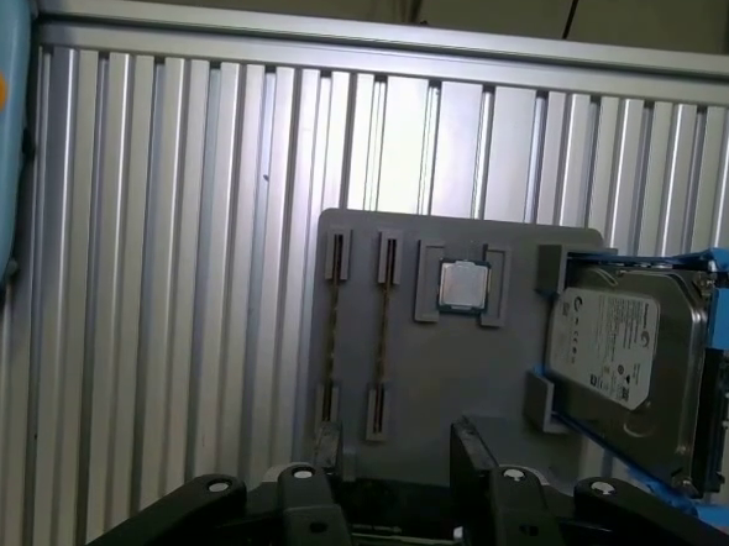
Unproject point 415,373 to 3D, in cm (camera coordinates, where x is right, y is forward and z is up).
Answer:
(3.7, 35.2, -7.3)

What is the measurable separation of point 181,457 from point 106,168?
22.0 cm

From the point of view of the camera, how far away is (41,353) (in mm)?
356

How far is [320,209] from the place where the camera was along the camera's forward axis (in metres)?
0.354

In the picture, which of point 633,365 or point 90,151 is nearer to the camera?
point 633,365

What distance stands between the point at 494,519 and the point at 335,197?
0.941 ft

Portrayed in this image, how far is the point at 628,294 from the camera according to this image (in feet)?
0.840

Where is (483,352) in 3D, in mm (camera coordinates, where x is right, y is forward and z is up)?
(86, 352, -58)

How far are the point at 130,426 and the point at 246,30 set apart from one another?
0.301m

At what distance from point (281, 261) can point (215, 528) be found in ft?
0.885

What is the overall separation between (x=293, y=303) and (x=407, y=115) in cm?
15.9

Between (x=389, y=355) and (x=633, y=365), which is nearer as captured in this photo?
(x=633, y=365)

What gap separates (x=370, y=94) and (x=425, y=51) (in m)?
0.051

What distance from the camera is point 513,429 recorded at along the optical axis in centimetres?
35.5

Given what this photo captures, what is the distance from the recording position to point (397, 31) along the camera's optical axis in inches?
13.78

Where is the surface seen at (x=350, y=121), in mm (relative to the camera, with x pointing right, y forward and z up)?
(-10, 353, 108)

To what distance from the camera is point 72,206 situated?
35.2cm

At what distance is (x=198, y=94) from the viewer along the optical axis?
350mm

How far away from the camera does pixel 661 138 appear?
35.7 centimetres

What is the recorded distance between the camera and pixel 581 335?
301 millimetres

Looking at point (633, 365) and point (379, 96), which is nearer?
point (633, 365)
